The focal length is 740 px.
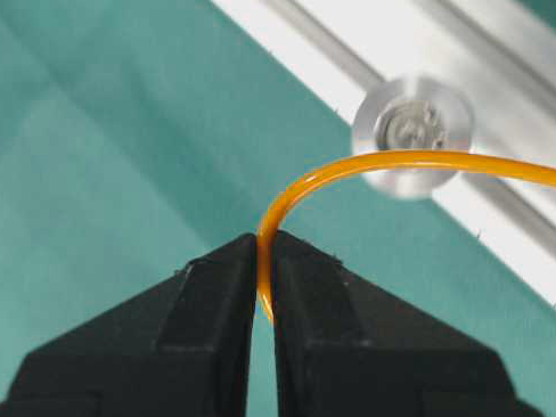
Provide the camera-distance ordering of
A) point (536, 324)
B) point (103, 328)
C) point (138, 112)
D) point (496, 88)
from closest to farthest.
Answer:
point (103, 328) → point (496, 88) → point (536, 324) → point (138, 112)

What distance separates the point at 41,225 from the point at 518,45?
0.699 ft

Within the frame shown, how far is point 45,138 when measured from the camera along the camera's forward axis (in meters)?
0.321

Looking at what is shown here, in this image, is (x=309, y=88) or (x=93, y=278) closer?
(x=309, y=88)

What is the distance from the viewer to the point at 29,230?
12.99 inches

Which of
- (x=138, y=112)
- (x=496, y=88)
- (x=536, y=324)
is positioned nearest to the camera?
(x=496, y=88)

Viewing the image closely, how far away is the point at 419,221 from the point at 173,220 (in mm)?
100

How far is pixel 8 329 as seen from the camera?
342 millimetres

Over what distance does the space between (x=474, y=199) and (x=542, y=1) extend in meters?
0.069

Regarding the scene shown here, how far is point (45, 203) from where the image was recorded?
0.325 meters

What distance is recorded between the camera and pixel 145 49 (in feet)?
0.974

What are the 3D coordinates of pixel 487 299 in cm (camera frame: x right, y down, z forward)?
(7.3, 3.2, 25.9)

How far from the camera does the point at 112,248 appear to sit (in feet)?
1.034

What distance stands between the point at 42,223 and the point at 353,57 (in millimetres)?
164

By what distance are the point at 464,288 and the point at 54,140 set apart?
182 mm

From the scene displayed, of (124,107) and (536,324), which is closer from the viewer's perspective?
(536,324)

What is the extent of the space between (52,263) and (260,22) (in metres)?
0.150

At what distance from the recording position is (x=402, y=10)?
0.233 meters

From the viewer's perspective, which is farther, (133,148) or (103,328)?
(133,148)

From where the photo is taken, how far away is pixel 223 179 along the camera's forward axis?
29.1 centimetres

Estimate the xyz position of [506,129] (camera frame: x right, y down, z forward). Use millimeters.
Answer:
(69, -24, 226)

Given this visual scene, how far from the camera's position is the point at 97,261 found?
319 millimetres

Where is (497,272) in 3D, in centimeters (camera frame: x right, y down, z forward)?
(7.6, 2.2, 25.7)
